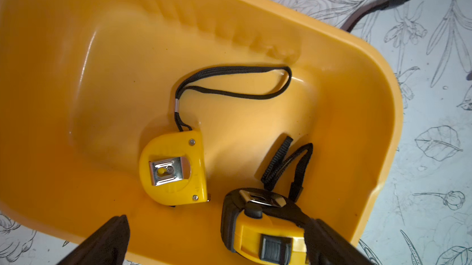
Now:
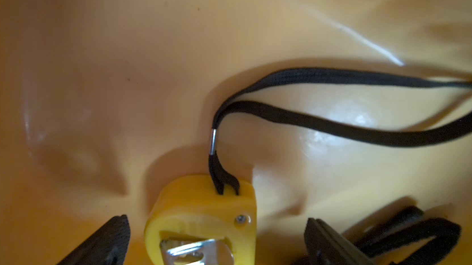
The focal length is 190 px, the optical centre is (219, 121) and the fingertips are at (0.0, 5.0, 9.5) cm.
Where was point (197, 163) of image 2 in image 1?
[169, 126]
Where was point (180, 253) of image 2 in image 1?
[160, 167]
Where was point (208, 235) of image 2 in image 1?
[175, 154]
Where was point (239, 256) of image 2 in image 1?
[195, 167]
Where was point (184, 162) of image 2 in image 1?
[162, 125]
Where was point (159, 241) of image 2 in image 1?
[147, 162]
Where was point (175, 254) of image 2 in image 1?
[157, 166]
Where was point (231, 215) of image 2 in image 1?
[187, 138]
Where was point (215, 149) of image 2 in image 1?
[178, 114]
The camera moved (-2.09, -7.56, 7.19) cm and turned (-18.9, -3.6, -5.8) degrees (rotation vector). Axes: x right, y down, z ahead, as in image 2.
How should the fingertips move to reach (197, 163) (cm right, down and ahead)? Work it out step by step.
In image 1: (169, 126)
Lens distortion: small
Corrected for the turn = (169, 126) rotated by (18.9, 3.6, 5.8) degrees = (182, 57)
Shift in y = 57 − 163 = -106 px
Pixels from centre = 57 − 121 = -64 px
Depth = (focal length × move down − pixels from centre × move ahead) / shift = (190 × (-7.56) − (-64) × 7.19) / (-106) = (-1436.4 − (-460.16)) / (-106) = -976.24 / (-106) = 9.2 cm
Right of the camera = (x − centre x) × depth / focal length = (197 − 219) × 9.2 / 190 = -1.1 cm
Down from the camera = (y − centre y) × depth / focal length = (163 − 121) × 9.2 / 190 = 2.0 cm
From the fingertips = (right, down, depth) − fingertips = (-1.1, 2.0, 9.2) − (0.0, 5.0, 9.5) = (-1.1, -3.0, -0.3) cm
Would closing now pinch that exact spot? no
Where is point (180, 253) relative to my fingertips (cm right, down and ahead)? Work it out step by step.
In image 1: (160, 167)
Lens distortion: small
Corrected for the turn = (160, 167) rotated by (18.9, 3.6, 5.8) degrees = (173, 98)
Shift in y = 98 − 253 = -155 px
Pixels from centre = 98 − 121 = -23 px
Depth = (focal length × move down − pixels from centre × move ahead) / shift = (190 × (-7.56) − (-23) × 7.19) / (-155) = (-1436.4 − (-165.37)) / (-155) = -1271.03 / (-155) = 8.2 cm
Right of the camera ≈ -1.7 cm
Down from the camera ≈ 5.4 cm
From the fingertips = (right, down, depth) − fingertips = (-1.7, 5.4, 8.2) − (0.0, 5.0, 9.5) = (-1.7, 0.4, -1.3) cm
Would closing now pinch that exact spot? yes
